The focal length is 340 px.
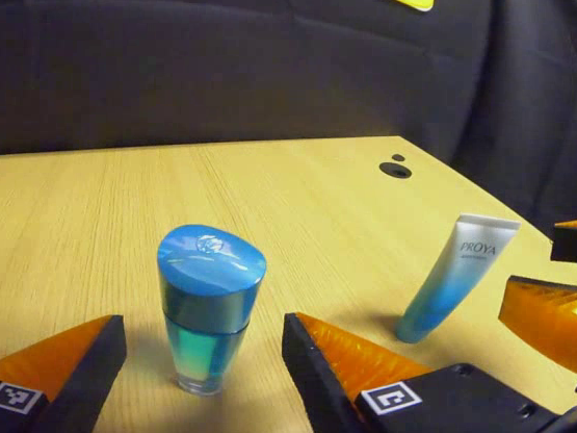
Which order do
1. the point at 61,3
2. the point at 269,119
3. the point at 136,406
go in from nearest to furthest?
the point at 136,406 → the point at 61,3 → the point at 269,119

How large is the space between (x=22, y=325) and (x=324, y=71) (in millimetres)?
535

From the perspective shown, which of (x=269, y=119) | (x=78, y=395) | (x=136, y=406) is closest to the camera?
(x=78, y=395)

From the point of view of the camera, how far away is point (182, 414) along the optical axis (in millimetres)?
178

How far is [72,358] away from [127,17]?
1.284 ft

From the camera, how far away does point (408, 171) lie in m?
0.55

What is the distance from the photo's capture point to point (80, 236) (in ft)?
0.94

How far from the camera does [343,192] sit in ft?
1.47

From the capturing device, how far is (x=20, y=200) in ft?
0.99

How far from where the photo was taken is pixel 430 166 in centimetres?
58.4

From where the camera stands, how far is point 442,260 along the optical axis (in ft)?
0.73

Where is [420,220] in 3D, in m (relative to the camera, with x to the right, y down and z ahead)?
(0.179, 0.011, 0.427)

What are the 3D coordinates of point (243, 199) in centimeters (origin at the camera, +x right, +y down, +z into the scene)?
(-5.3, -2.3, 39.5)

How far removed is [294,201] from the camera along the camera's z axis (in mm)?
411

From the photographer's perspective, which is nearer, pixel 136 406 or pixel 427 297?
pixel 136 406

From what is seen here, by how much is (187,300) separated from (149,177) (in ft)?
1.08

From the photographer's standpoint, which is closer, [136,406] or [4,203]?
[136,406]

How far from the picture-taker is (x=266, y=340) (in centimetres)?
24.5

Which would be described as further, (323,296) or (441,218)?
(441,218)

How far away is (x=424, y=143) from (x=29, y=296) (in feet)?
2.66

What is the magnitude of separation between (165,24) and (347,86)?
321 millimetres

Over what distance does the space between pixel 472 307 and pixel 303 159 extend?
34.0 cm

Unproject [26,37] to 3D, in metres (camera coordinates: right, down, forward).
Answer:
(-0.290, -0.229, 0.239)
